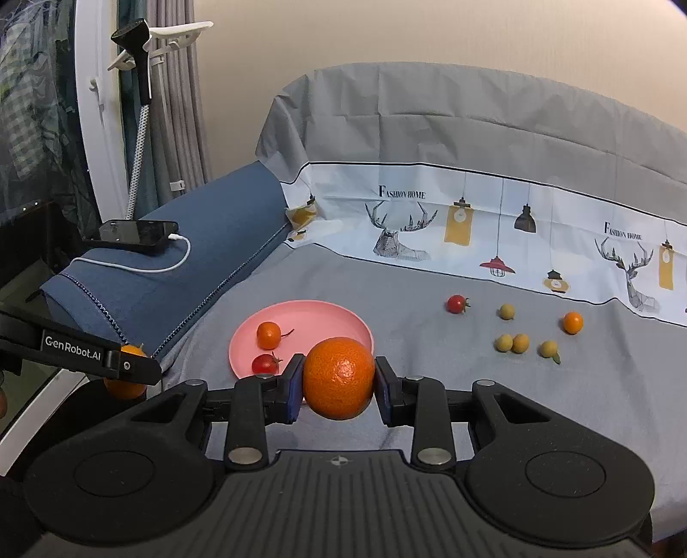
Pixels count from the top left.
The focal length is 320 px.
Query: Which one is more distant from the lens: the plate at (326,320) or the deep-orange mandarin at (339,378)?
Result: plate
Query: Say the depth of the spot at pixel (105,141). In metres, please.
Result: 0.844
Query: What's the camera depth reading for the red tomato at (457,304)? In metres, please.
Result: 0.518
Query: Is the spot at pixel (600,150) in front of the spot at pixel (89,303), as seen from the camera?
Result: Nope.
Query: How far does the camera sit from the spot at pixel (455,192)? In metres, please.
Result: 0.704
Query: What's the spatial distance between the spot at pixel (105,141) and the red tomato at (457,304)? In metres, please.
Result: 1.233
